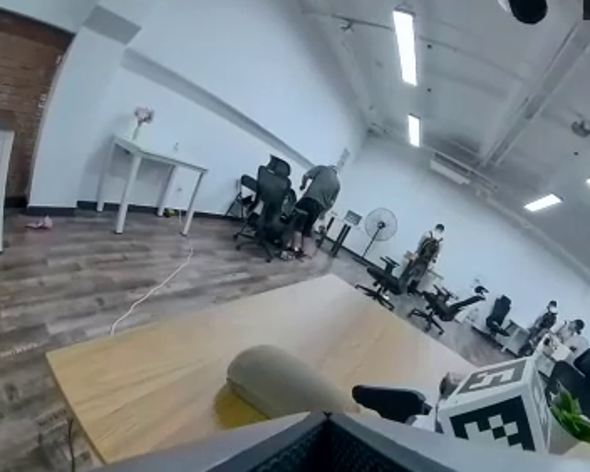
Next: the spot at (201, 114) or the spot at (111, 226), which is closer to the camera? spot at (111, 226)
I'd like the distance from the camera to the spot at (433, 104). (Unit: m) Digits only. 3.83
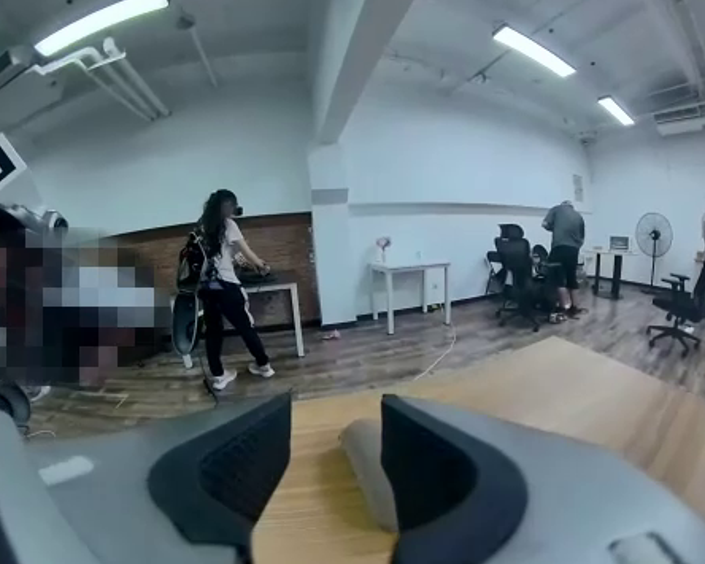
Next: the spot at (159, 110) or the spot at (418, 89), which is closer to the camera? spot at (159, 110)
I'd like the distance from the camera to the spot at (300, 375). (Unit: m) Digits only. 1.86
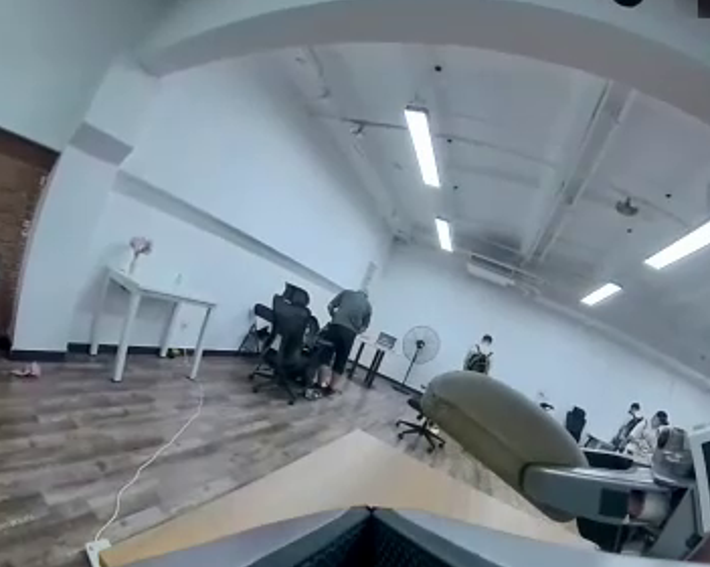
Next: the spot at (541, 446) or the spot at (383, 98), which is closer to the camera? spot at (541, 446)
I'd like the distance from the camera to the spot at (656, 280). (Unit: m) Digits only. 3.77
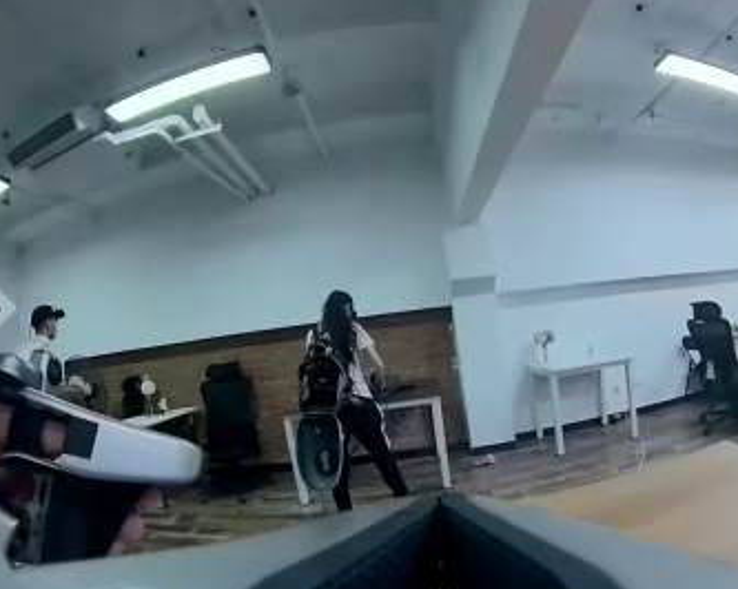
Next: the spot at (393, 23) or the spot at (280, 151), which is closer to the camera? spot at (393, 23)
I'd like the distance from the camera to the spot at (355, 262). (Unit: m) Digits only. 3.08
